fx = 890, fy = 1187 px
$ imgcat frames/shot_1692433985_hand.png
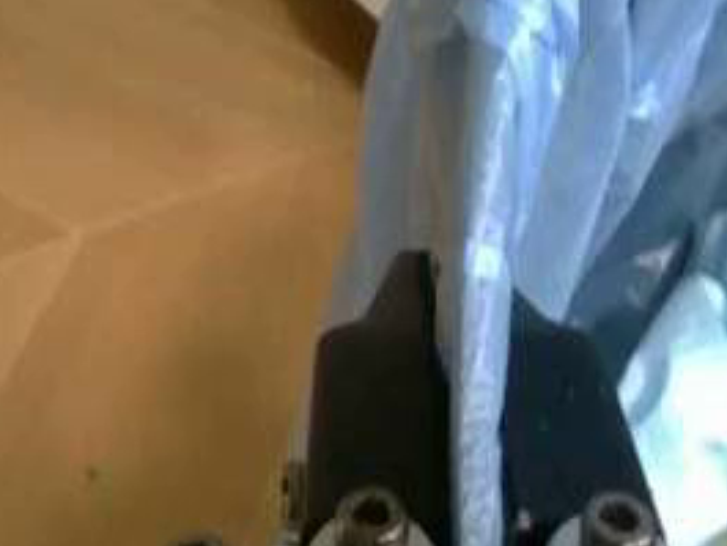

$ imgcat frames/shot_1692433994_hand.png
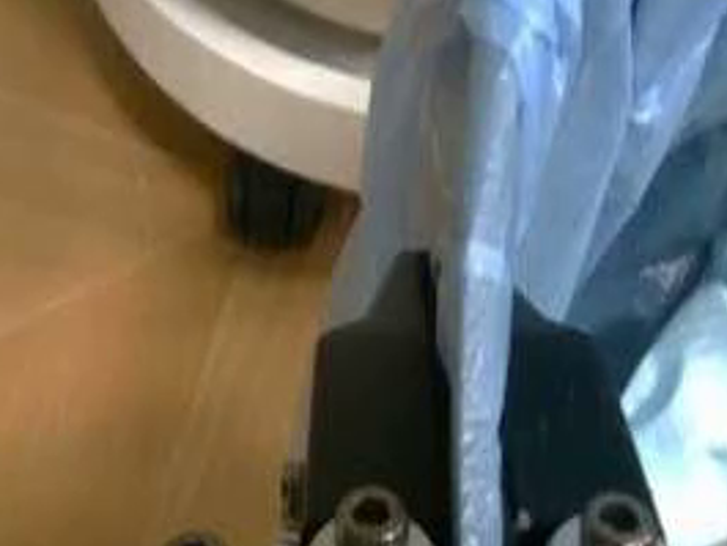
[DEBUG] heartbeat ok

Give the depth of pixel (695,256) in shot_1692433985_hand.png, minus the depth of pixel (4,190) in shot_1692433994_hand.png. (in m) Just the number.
-0.244
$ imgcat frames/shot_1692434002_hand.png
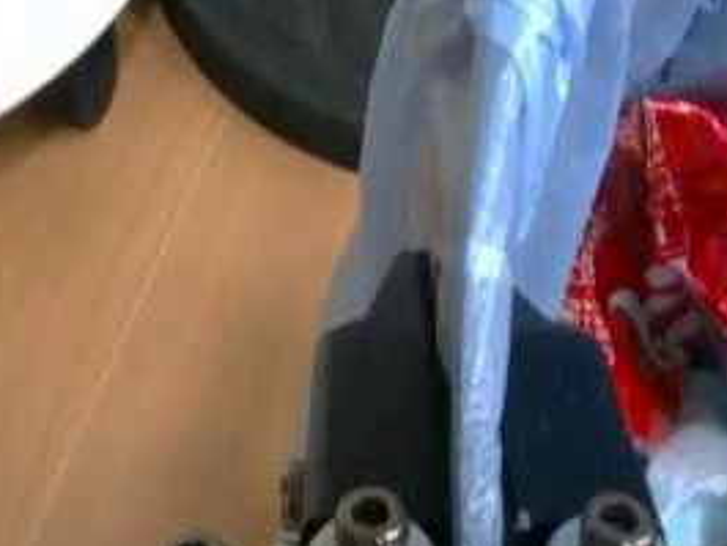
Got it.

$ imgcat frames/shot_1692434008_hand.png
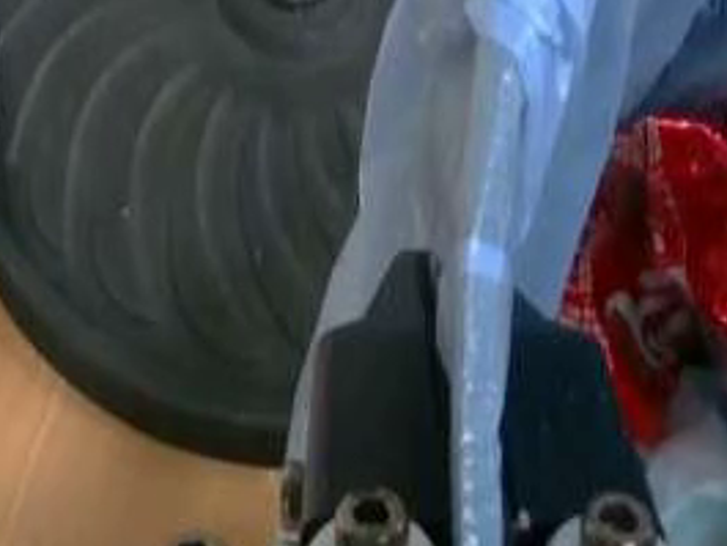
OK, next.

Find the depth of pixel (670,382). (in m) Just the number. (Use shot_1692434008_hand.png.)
0.207
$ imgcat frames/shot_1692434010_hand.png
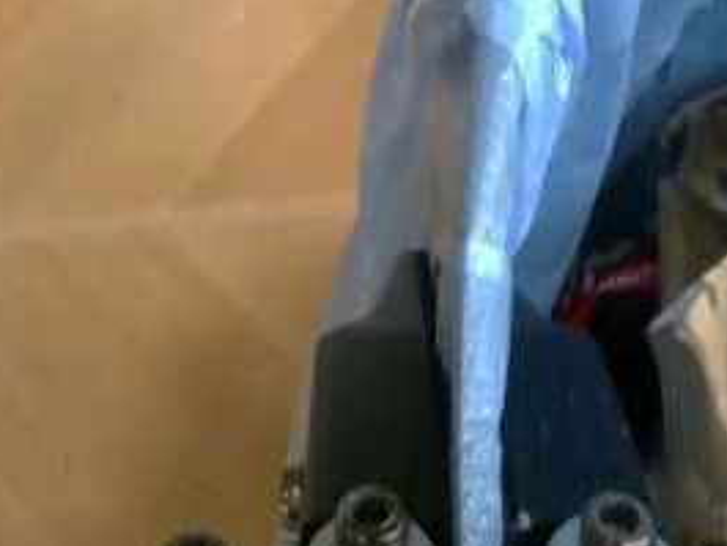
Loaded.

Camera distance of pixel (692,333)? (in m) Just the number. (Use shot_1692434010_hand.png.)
0.147
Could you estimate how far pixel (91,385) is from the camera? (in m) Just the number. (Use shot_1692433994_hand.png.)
0.440
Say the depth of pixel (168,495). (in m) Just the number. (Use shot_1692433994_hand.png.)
0.421
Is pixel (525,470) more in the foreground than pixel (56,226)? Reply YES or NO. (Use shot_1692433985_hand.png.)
YES
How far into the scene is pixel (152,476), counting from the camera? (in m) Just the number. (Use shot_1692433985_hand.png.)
0.417
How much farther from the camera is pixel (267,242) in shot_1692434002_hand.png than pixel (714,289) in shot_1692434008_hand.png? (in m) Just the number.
0.323
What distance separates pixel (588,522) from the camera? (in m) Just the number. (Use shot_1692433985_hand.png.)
0.085
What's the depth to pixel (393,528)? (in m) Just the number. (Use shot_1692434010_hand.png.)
0.091
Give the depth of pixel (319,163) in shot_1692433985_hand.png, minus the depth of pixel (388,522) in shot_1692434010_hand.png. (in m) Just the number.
0.401
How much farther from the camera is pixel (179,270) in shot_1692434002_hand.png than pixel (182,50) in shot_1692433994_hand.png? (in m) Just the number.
0.099
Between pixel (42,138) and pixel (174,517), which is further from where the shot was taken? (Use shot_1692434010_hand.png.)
pixel (42,138)
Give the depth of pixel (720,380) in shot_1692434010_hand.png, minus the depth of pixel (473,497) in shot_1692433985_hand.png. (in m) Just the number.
0.049
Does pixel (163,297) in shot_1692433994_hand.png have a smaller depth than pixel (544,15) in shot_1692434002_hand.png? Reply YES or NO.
NO
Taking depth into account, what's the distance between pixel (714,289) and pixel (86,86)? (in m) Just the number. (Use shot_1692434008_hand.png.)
0.387
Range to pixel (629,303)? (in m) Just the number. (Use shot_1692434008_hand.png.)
0.206
